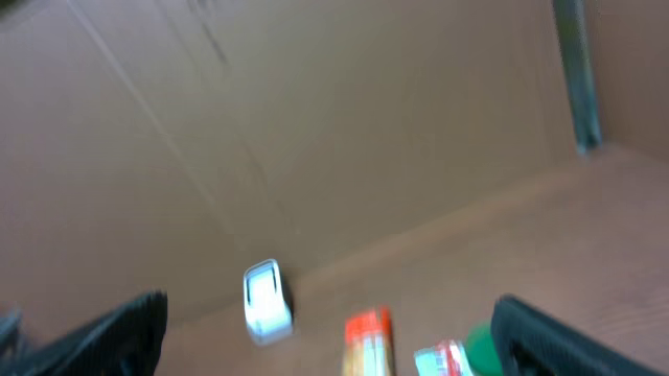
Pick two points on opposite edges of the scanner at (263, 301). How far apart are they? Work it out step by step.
True span: about 10.2 cm
Edges: (243, 304), (291, 299)
Span in the image = sqrt((291 - 243)^2 + (304 - 299)^2) = 48 px
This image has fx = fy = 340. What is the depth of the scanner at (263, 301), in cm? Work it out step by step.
Distance from the camera = focal length * true span / span in the image = 340 * 10.2 / 48 = 72.2 cm
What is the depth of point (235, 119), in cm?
69.8
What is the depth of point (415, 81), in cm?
67.9
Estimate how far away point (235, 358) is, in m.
0.692
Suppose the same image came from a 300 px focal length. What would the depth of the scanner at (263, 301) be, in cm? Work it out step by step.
Distance from the camera = focal length * true span / span in the image = 300 * 10.2 / 48 = 63.8 cm
